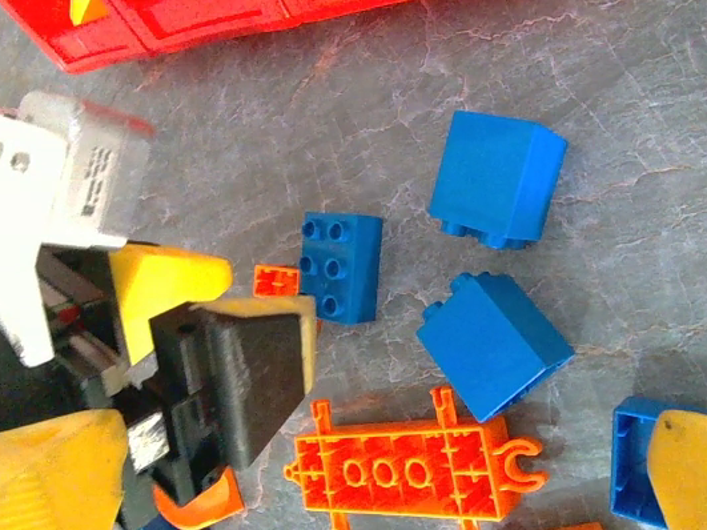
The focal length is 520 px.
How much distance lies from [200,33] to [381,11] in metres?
0.099

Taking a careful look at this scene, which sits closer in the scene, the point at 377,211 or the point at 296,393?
the point at 296,393

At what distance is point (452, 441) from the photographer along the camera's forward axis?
191 millimetres

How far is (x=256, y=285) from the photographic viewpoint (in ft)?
0.863

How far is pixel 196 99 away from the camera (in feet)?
1.088

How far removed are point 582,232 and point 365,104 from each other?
0.118m

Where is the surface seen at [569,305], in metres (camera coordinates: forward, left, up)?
(0.184, -0.078, -0.015)

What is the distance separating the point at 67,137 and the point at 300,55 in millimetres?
155

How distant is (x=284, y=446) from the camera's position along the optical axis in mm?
280

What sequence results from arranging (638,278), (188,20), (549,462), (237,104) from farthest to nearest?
(237,104)
(188,20)
(549,462)
(638,278)

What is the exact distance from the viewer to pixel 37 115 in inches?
5.83

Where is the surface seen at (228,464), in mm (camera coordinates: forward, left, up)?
(188, 44, -70)

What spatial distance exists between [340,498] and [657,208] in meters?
0.172

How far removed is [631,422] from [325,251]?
13.5 centimetres

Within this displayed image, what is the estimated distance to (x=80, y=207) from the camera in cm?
15.4

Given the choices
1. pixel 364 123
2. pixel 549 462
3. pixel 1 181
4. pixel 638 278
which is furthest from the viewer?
pixel 364 123

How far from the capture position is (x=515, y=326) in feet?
0.546

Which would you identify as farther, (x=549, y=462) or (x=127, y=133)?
(x=549, y=462)

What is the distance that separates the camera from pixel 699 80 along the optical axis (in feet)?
0.513

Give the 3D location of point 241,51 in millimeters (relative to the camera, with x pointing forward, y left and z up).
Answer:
(303, 65, 125)

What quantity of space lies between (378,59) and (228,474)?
0.238 metres

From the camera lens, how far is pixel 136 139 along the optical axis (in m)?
0.158
